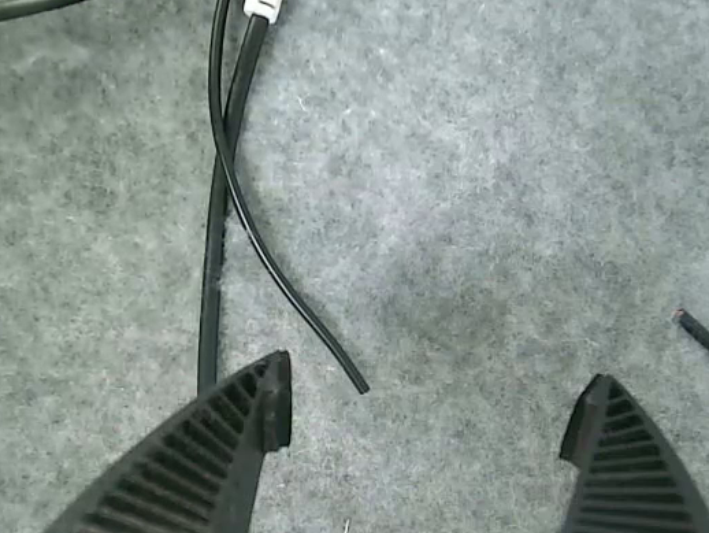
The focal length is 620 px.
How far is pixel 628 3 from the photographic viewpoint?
203mm

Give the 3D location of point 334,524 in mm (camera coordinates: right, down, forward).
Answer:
(-6, 76, 185)

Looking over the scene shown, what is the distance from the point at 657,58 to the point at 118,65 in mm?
168

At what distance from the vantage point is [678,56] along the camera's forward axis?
0.671 ft

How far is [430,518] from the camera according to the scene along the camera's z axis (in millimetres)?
188

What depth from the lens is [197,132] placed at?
0.602ft

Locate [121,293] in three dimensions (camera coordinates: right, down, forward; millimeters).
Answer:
(-68, 8, 179)

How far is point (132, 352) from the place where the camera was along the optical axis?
0.18 metres

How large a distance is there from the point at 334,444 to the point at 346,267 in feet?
0.17

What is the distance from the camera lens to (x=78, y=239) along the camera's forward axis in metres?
0.18

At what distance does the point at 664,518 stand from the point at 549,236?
0.393 ft

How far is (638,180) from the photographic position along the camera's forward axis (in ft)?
0.66

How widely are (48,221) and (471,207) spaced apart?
12.6cm

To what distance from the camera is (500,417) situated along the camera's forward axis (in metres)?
0.19

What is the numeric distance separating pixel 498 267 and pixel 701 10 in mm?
108

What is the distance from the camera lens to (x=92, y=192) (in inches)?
7.06

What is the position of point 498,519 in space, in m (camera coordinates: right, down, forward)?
(0.043, 0.076, 0.191)

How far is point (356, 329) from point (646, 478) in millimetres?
103
